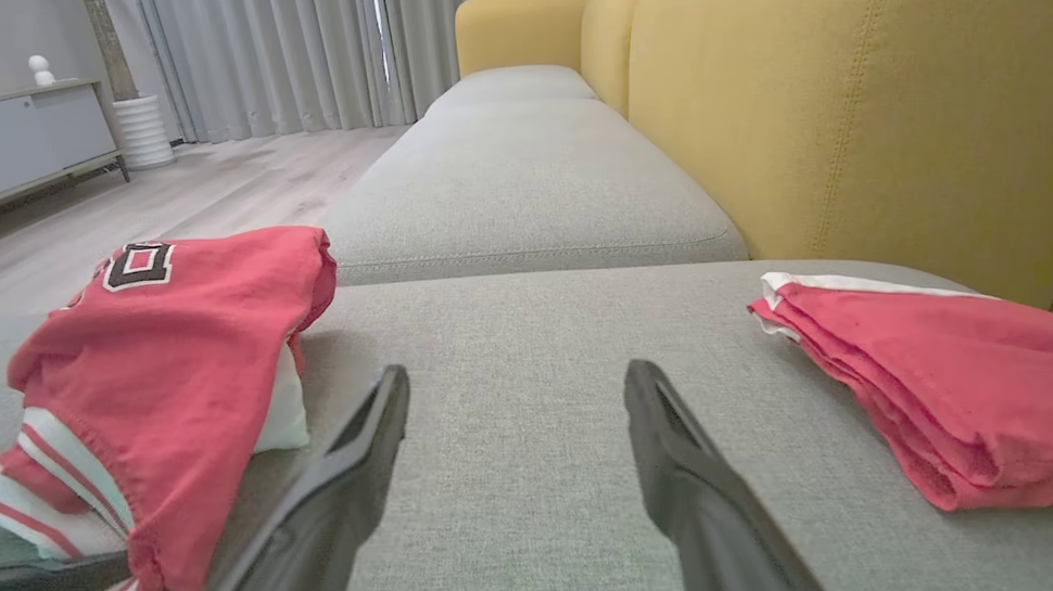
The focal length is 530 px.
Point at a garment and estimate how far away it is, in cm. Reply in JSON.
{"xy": [172, 370], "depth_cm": 22.0}
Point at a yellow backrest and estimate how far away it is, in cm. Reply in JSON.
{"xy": [878, 65], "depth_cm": 46.2}
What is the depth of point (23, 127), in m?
2.103
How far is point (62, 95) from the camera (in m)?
2.301
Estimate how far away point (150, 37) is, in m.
3.305
